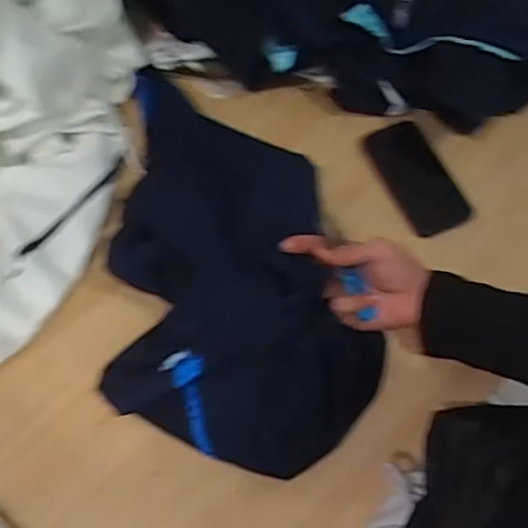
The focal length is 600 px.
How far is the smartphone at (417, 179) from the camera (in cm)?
71.2
